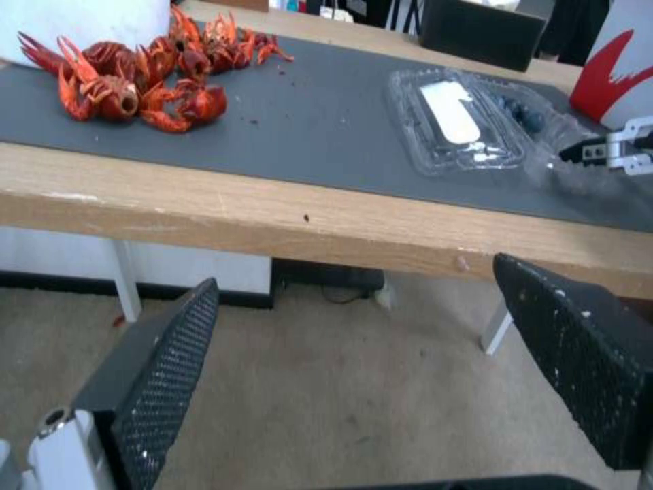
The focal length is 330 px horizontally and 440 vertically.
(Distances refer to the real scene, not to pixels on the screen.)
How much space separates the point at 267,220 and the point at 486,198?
19.6 centimetres

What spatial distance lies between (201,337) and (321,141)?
242mm

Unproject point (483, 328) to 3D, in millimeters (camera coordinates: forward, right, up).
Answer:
(1281, 608, -220)

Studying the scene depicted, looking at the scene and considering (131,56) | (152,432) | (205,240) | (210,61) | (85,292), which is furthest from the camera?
(85,292)

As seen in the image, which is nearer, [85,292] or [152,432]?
[152,432]

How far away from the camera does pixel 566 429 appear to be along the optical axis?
3.500ft

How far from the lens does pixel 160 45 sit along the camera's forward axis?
35.9 centimetres

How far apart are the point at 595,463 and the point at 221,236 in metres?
1.282

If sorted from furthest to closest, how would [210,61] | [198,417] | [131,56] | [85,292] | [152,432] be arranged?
[85,292] → [198,417] → [210,61] → [131,56] → [152,432]

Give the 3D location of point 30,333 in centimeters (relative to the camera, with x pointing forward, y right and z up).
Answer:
(100.7, -90.7, -18.3)

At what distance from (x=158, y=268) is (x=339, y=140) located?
97.2 cm

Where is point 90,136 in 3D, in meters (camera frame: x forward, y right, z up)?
(0.264, -0.189, 0.070)

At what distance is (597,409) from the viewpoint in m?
0.075

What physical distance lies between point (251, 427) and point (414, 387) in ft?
1.686

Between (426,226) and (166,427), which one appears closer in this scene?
(166,427)

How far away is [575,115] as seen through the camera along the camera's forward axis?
524 millimetres

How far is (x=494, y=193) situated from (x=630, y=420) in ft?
0.860

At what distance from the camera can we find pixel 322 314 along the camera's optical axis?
1200 millimetres

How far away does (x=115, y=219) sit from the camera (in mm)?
222

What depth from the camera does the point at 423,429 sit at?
97.8 cm

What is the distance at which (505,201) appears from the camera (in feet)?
0.975

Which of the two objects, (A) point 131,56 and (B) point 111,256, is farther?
(B) point 111,256

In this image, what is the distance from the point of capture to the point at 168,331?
0.087m
